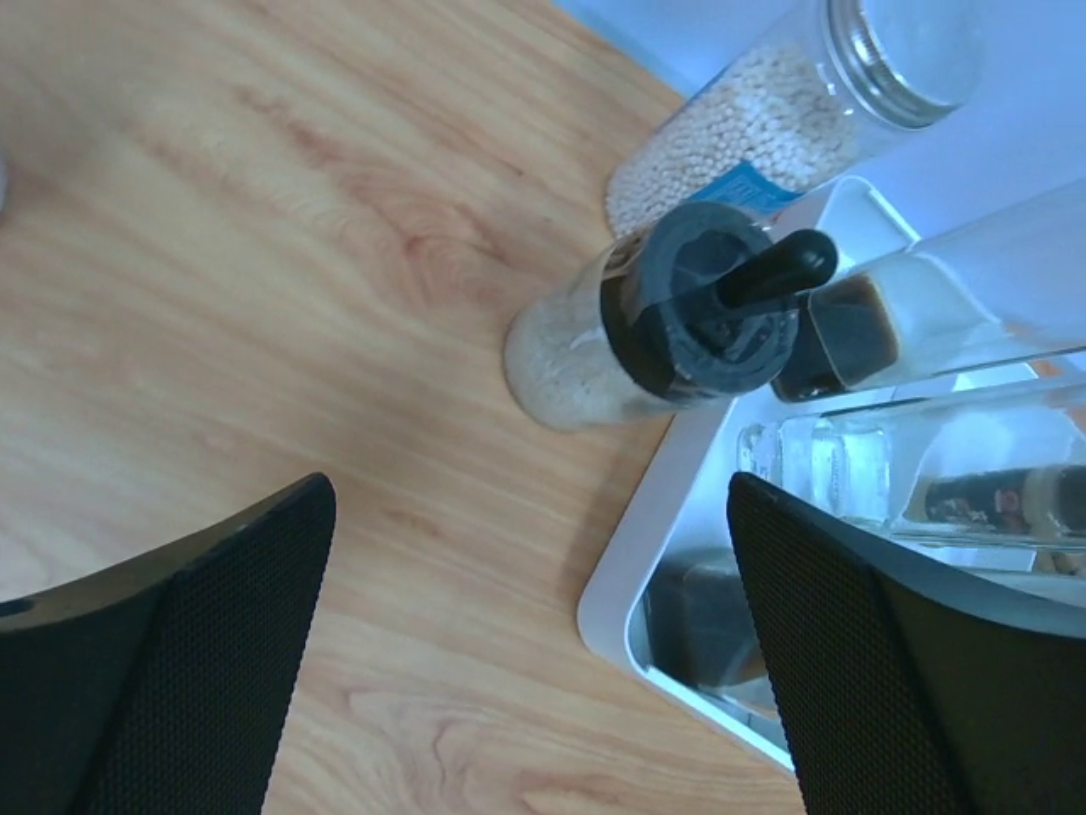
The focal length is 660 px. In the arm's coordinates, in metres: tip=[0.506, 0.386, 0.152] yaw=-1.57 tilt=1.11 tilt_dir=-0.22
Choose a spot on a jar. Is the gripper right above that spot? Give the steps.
Jar: at (845, 77)
Going straight down, the gripper lands at: (407, 512)
Gap right in the picture ≈ 0.097 m
Gap up in the picture ≈ 0.127 m
Picture right, in the arm's axes = (cos(yaw), sin(yaw)) = (cos(-1.57), sin(-1.57)) = (0.001, -1.000)
Picture up, in the arm's axes = (-sin(yaw), cos(yaw)) = (1.000, 0.001)
Move = gap right × picture right + gap up × picture up = 0.097 × (0.001, -1.000) + 0.127 × (1.000, 0.001) = (0.127, -0.097) m
New position = tip + move = (0.506, 0.386) + (0.127, -0.097) = (0.633, 0.289) m
Distance to move = √(0.127² + (-0.097)²) = 0.160 m
Lined up (within 0.02 m)? 0.160 ≥ 0.02, so no
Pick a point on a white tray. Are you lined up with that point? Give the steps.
White tray: at (676, 508)
Going straight down, the gripper lands at: (407, 512)
Gap right in the picture ≈ 0.101 m
Gap up in the picture ≈ 0.002 m
Picture right, in the arm's axes = (cos(yaw), sin(yaw)) = (cos(-1.57), sin(-1.57)) = (0.001, -1.000)
Picture up, in the arm's axes = (-sin(yaw), cos(yaw)) = (1.000, 0.001)
Move = gap right × picture right + gap up × picture up = 0.101 × (0.001, -1.000) + 0.002 × (1.000, 0.001) = (0.002, -0.101) m
New position = tip + move = (0.506, 0.386) + (0.002, -0.101) = (0.508, 0.285) m
Distance to move = √(0.002² + (-0.101)²) = 0.101 m
Lined up (within 0.02 m)? 0.101 ≥ 0.02, so no
